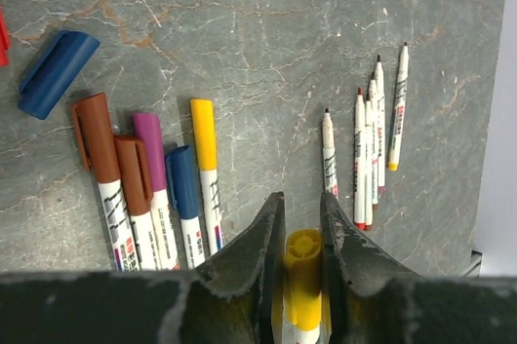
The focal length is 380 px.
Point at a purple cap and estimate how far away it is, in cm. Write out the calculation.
Position in the image: (147, 122)
Edges: (144, 113), (164, 188)
Size in the image = sqrt((164 - 144)^2 + (188 - 113)^2) = 78 px
Real size ≈ 4.1 cm
Distance from the camera = focal length * real size / size in the image = 380 * 4.1 / 78 = 20.0 cm
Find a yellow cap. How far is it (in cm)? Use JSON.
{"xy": [303, 248], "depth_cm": 12.6}
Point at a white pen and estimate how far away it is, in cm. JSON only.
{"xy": [403, 72], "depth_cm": 39.0}
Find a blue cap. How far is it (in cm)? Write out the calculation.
Position in the image: (71, 49)
Edges: (25, 111), (83, 32)
Size in the image = sqrt((83 - 25)^2 + (111 - 32)^2) = 98 px
Real size ≈ 4.0 cm
Distance from the camera = focal length * real size / size in the image = 380 * 4.0 / 98 = 15.5 cm
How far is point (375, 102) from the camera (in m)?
0.35
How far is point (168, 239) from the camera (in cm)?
20.7
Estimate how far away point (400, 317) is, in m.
0.03
